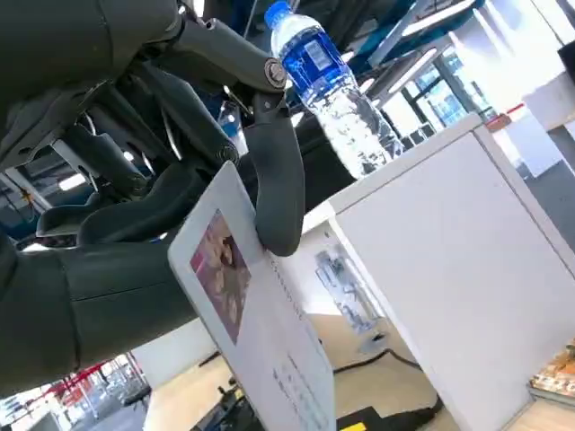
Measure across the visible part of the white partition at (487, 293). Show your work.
Physical span ~ 22.2 cm
Endpoints: (401, 157), (537, 371)
Span in the image = sqrt((537 - 401)**2 + (371 - 157)**2) = 254 px
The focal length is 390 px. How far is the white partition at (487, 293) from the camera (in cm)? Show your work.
Distance = focal length * physical span / span in the image = 390 * 22.2 / 254 = 34.1 cm
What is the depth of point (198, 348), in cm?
134.5
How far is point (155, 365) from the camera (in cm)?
132.5
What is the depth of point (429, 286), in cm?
33.1
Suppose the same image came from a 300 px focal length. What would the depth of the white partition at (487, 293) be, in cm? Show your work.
Distance = focal length * physical span / span in the image = 300 * 22.2 / 254 = 26.2 cm
